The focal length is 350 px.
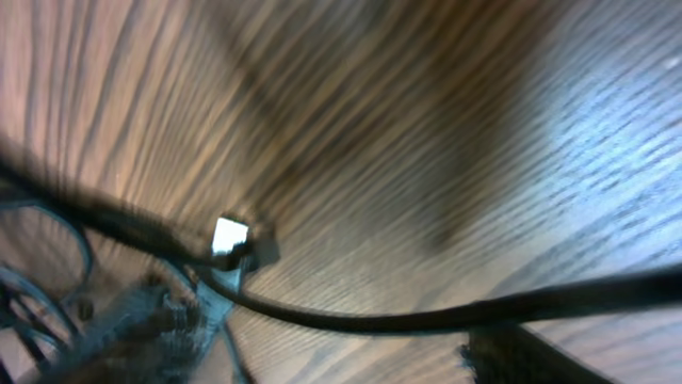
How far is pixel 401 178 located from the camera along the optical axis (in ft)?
0.33

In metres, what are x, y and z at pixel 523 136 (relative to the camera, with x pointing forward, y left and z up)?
(0.084, -0.045, 0.013)

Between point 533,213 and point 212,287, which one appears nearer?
point 533,213

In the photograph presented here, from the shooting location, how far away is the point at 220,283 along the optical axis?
0.16m

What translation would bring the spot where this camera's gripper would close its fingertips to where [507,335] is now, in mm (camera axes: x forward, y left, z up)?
(-23, -35, 5)

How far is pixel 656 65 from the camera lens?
0.226 feet

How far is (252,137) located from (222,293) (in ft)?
0.30

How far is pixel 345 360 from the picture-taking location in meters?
0.17

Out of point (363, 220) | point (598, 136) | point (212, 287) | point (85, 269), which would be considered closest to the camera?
point (598, 136)

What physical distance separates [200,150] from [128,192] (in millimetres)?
46

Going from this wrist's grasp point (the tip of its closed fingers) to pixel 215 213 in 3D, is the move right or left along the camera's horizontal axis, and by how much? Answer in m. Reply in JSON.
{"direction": "left", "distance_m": 0.046}

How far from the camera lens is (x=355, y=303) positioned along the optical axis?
140mm

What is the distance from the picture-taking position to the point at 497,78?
0.08 meters

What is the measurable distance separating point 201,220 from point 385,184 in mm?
75

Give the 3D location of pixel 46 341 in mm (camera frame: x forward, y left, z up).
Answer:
(266, 227, -118)

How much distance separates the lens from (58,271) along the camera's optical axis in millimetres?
194

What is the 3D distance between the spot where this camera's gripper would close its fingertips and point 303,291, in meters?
0.05

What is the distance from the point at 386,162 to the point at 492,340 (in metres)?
0.05

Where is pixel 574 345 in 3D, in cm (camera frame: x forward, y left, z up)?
(12.2, -8.4, -5.5)

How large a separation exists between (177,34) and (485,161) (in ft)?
0.29

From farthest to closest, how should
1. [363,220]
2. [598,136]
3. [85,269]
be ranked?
[85,269] → [363,220] → [598,136]

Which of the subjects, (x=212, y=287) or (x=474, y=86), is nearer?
(x=474, y=86)

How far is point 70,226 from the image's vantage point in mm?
162

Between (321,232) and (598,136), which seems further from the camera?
(321,232)

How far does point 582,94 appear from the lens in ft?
0.25

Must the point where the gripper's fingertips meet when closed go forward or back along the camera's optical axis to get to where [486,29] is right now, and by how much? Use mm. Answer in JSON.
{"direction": "back", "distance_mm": 22}
